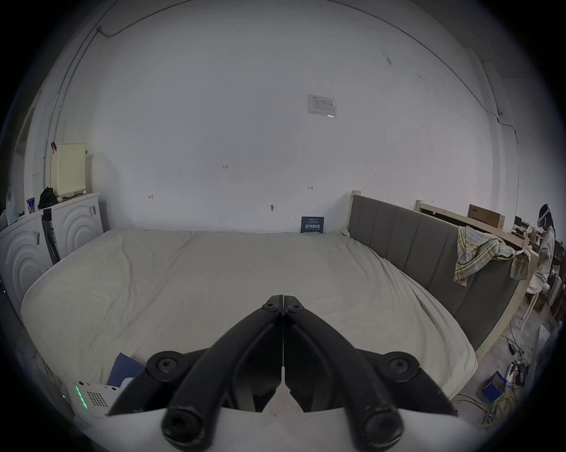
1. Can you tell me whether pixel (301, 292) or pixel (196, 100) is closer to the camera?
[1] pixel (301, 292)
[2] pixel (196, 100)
[1] pixel (301, 292)
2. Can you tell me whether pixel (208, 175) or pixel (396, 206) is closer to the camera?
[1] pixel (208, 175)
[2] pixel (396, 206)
[2] pixel (396, 206)
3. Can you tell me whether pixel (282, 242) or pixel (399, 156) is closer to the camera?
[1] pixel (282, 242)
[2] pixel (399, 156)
[1] pixel (282, 242)
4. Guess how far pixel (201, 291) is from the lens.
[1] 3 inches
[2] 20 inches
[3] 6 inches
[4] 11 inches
[2] 20 inches
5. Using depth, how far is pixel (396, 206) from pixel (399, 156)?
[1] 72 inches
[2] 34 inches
[2] 34 inches
